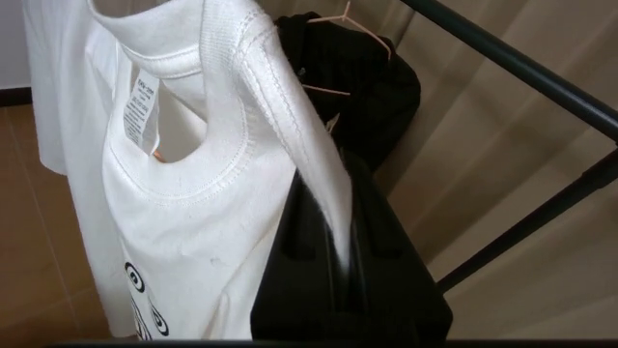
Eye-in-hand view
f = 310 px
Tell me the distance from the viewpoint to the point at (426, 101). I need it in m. About 0.746 meters from the camera.
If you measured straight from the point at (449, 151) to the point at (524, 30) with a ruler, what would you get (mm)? Straight line: 287 millimeters.
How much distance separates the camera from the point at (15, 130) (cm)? The point at (15, 130) sits about 140.2 centimeters away.
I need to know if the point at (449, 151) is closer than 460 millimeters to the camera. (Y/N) N.
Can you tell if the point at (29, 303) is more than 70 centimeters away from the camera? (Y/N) Y.
